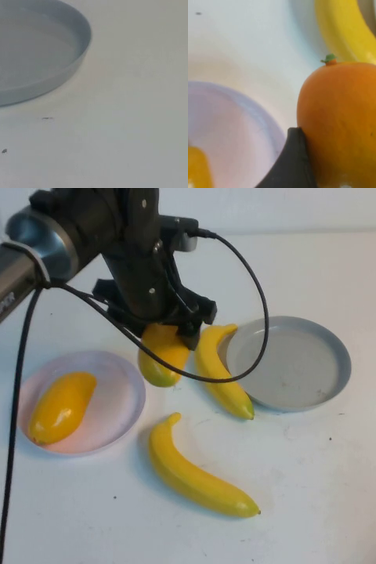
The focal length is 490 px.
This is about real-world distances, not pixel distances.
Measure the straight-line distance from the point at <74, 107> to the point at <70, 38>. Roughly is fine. 10 centimetres.
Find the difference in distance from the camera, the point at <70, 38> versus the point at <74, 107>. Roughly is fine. 8 centimetres.
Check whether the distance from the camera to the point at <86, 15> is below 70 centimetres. Yes.
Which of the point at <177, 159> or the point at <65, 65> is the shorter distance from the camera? The point at <177, 159>.
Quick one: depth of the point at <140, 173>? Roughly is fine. 33 centimetres.
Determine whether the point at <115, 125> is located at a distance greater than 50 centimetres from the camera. No.
